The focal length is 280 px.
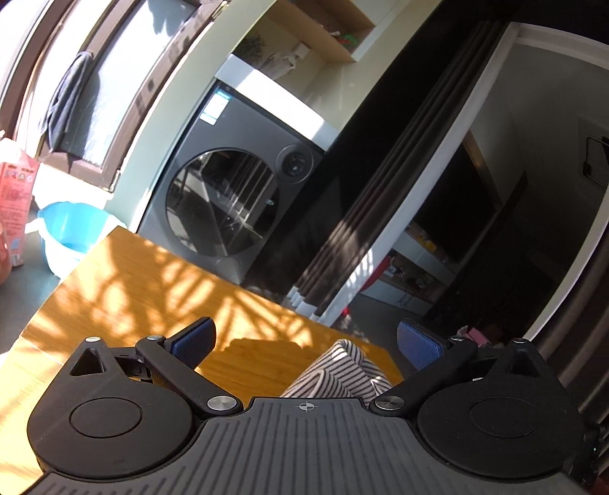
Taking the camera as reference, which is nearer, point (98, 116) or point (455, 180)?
point (98, 116)

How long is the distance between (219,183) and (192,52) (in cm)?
58.3

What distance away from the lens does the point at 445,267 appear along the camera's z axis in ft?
10.957

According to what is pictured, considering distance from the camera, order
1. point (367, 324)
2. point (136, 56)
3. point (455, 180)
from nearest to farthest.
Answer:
point (136, 56), point (367, 324), point (455, 180)

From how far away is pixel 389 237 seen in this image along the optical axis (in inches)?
55.39

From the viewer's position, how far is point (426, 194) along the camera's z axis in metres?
1.334

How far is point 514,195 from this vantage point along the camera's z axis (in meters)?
3.202

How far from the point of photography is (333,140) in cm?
132.6

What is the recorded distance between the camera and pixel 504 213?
3.284 metres

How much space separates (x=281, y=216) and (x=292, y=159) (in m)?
0.293

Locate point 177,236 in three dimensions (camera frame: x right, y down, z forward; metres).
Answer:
(-0.583, -0.068, 1.209)

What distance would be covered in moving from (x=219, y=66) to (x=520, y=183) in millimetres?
4059

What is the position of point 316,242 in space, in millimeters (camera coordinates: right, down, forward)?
(60, -47, 1608)

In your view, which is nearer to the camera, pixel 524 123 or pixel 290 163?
pixel 290 163

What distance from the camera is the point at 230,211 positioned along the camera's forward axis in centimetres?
126.1

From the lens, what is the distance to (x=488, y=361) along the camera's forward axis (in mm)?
77

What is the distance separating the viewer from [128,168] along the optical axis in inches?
38.86

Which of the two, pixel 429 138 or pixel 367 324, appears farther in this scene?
pixel 367 324

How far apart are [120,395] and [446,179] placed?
9.603 feet

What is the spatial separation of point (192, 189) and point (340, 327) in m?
1.261

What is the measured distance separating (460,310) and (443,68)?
3.559 meters

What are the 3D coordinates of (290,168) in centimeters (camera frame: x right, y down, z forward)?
(-6.8, -37.8, 126.3)

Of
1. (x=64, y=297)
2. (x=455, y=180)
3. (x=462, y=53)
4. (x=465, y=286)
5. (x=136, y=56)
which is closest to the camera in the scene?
(x=64, y=297)
